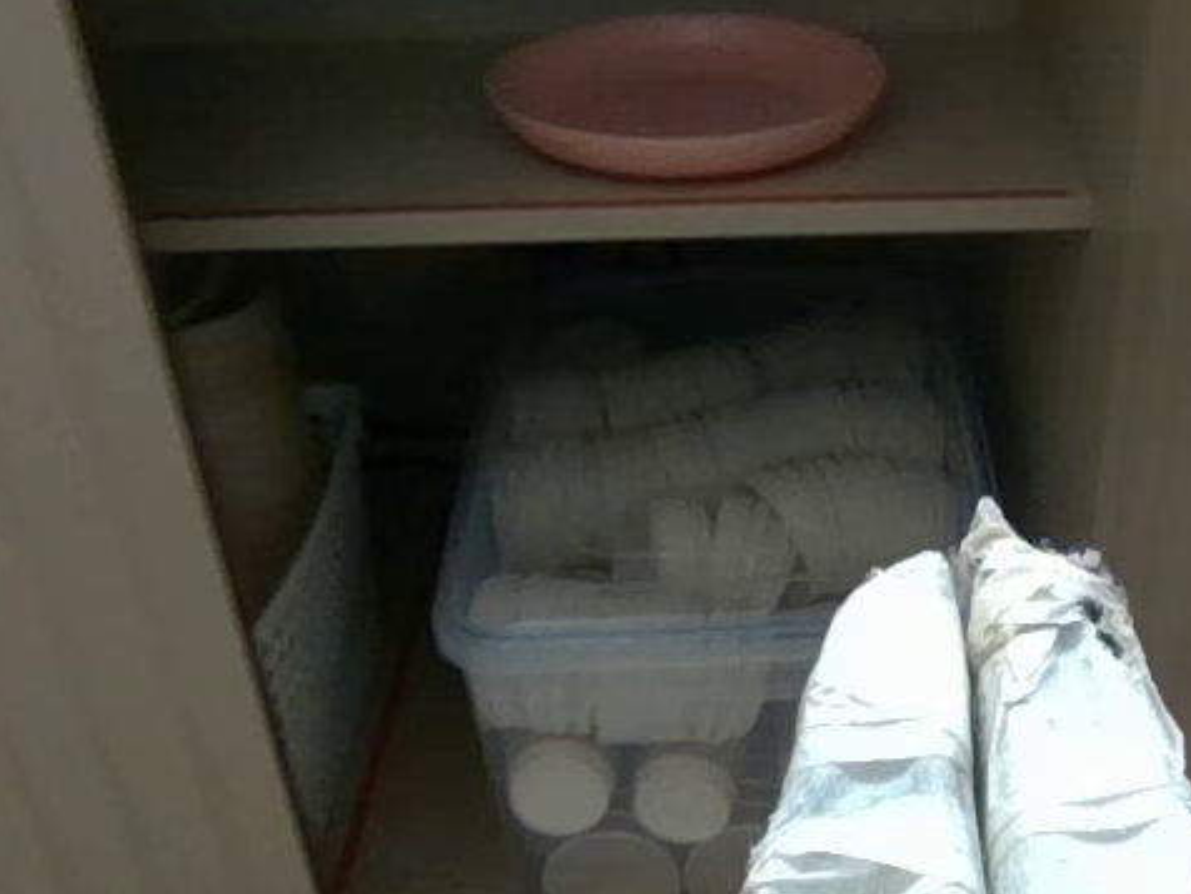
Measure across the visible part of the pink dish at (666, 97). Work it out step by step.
Physical size ≈ 19.5 cm
Edge pixels: (491, 97), (879, 97)
Apparent size = 879 − 491 = 388 px
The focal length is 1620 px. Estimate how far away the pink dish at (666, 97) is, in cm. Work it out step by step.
Distance from the camera = focal length × physical size / apparent size = 1620 × 19.5 / 388 = 81.4 cm
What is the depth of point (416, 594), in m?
1.167
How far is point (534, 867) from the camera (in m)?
0.935
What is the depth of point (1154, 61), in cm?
61.6
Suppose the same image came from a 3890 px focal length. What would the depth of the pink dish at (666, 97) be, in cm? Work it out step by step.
Distance from the camera = focal length × physical size / apparent size = 3890 × 19.5 / 388 = 195.5 cm
